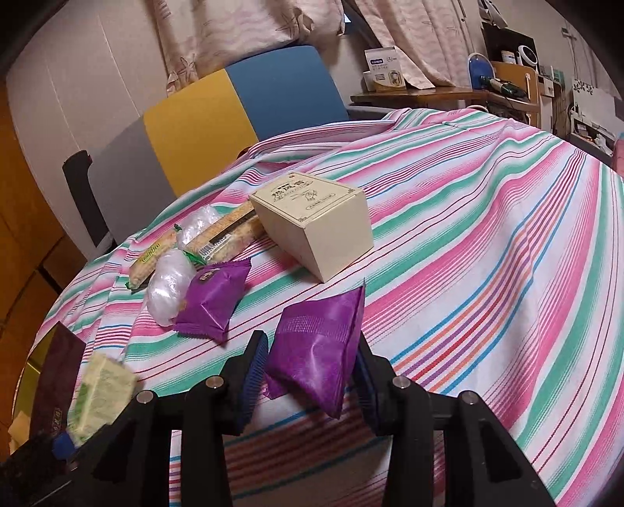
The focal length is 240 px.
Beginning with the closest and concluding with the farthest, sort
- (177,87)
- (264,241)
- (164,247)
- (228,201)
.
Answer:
(264,241), (164,247), (228,201), (177,87)

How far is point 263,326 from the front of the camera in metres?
0.156

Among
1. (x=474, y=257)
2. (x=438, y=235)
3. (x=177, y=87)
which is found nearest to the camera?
(x=474, y=257)

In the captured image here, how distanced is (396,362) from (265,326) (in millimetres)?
87

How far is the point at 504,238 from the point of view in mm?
129

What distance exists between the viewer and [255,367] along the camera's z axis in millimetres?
95

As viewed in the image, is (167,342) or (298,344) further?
(167,342)

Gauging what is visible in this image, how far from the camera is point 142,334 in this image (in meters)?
0.166

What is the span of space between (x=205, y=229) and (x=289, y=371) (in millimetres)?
203

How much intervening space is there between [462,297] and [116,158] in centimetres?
113.8

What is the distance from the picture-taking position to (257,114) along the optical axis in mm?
730

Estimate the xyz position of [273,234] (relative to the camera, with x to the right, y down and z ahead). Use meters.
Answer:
(-0.028, -0.034, 0.207)

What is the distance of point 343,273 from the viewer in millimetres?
169

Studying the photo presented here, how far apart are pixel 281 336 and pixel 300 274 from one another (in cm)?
8.2

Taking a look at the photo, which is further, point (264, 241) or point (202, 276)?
point (264, 241)

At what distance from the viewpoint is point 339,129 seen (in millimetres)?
451

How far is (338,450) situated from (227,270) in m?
0.132

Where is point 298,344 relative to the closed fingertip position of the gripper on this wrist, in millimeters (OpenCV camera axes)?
(-4, -7, -35)

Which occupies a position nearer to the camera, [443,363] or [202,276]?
[443,363]

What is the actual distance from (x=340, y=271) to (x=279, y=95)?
2.843ft

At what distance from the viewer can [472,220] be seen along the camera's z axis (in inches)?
6.42

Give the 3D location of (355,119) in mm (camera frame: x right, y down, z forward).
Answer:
(192, -600, 785)

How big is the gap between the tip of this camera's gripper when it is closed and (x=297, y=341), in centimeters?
3.5

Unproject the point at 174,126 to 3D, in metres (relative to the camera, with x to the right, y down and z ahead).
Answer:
(-0.495, -0.553, 0.678)

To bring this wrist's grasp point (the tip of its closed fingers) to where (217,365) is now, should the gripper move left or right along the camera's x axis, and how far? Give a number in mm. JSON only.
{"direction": "left", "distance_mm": 59}

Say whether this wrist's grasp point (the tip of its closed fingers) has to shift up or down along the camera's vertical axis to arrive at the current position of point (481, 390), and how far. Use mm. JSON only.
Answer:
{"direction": "down", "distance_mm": 19}

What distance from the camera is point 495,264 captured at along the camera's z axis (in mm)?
124
